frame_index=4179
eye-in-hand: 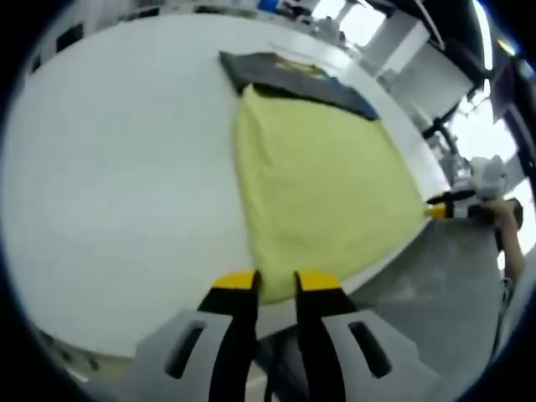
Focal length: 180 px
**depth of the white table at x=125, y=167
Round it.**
12 cm

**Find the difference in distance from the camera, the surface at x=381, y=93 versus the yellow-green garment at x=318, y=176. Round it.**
43 cm

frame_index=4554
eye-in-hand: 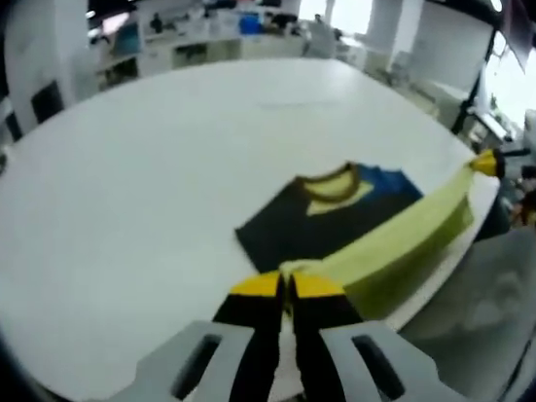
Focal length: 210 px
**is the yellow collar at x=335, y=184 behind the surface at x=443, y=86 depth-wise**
no

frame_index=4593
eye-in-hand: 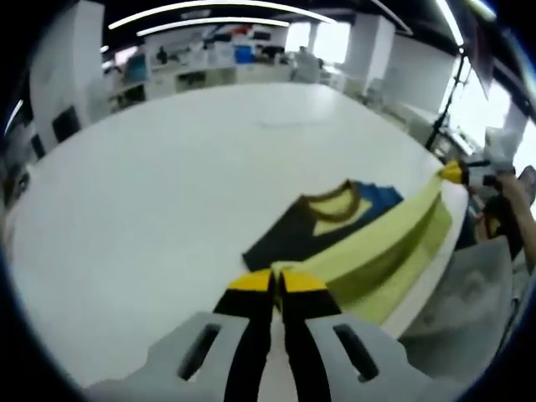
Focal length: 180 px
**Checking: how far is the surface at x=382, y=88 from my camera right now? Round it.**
294 cm

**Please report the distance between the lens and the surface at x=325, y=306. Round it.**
7 cm

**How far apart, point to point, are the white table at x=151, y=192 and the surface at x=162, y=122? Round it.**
36 cm

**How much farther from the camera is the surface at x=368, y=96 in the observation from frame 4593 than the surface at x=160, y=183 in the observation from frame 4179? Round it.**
289 cm

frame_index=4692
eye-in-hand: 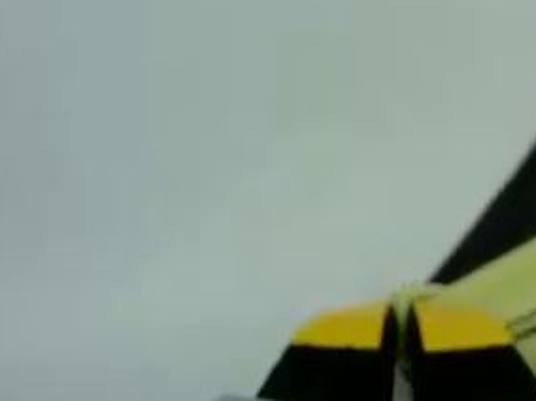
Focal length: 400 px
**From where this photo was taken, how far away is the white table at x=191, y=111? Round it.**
20 cm

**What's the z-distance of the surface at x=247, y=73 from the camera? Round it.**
20 cm

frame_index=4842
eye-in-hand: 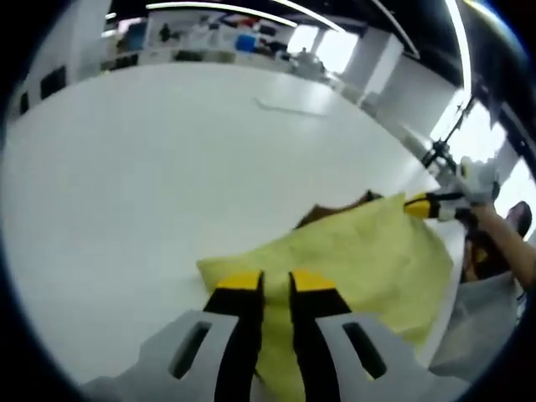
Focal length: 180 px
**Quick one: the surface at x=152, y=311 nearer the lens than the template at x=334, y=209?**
yes

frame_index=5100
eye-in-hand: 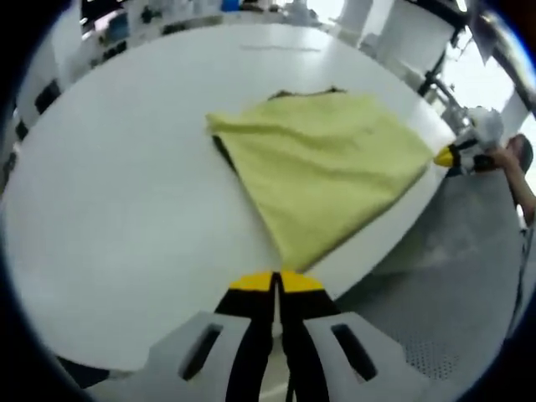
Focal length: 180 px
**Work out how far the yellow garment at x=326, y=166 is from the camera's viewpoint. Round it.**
20 cm

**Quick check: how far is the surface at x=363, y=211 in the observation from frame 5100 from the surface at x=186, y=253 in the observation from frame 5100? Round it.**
19 cm

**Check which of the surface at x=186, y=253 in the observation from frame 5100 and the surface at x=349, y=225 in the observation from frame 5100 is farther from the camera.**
the surface at x=349, y=225 in the observation from frame 5100

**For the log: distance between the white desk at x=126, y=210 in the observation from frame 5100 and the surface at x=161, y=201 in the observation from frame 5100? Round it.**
5 cm

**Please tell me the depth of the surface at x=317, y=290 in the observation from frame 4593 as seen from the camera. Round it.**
8 cm

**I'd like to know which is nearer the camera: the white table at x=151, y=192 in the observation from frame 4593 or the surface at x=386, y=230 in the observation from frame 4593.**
the surface at x=386, y=230 in the observation from frame 4593

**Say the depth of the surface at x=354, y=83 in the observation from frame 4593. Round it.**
307 cm

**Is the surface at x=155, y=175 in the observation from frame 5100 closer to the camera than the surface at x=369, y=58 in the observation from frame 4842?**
yes

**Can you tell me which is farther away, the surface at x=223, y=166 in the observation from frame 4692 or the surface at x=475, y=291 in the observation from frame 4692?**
the surface at x=223, y=166 in the observation from frame 4692

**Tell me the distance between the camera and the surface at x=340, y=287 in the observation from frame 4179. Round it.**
9 cm

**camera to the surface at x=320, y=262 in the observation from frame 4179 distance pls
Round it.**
15 cm

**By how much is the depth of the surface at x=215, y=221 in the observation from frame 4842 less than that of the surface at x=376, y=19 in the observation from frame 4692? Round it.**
6 cm

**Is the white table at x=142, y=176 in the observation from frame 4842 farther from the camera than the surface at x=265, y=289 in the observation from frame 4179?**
yes

